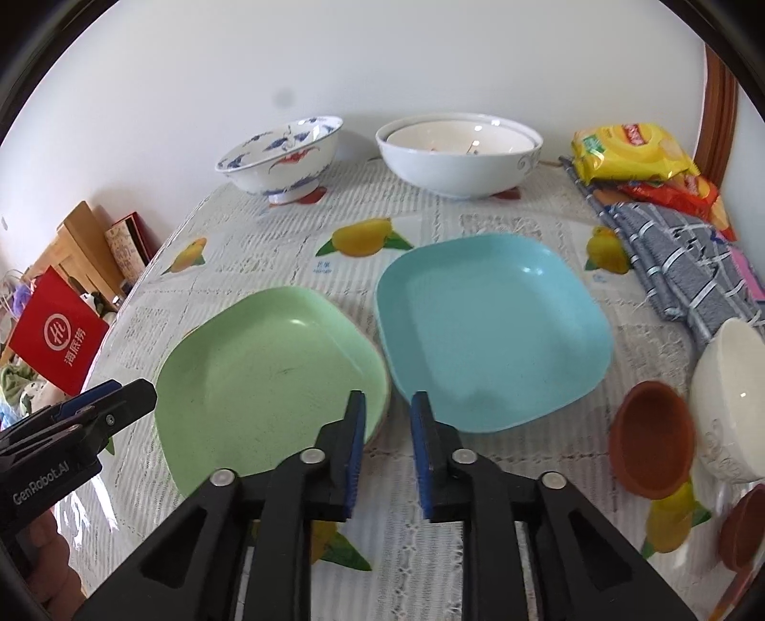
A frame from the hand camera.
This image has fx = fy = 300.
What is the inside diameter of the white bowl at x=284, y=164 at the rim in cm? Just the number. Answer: 16.5
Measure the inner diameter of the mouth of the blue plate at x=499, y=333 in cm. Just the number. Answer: 14.1
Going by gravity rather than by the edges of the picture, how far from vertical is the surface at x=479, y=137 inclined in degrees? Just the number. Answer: 34
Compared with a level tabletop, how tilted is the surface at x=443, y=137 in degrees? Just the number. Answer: 56
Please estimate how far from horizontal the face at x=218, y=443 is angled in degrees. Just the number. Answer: 11
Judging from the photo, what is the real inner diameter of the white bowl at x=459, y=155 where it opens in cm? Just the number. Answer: 18.5
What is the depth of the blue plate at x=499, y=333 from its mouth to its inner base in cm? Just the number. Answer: 2.4
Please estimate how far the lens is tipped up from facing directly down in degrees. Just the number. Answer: 40
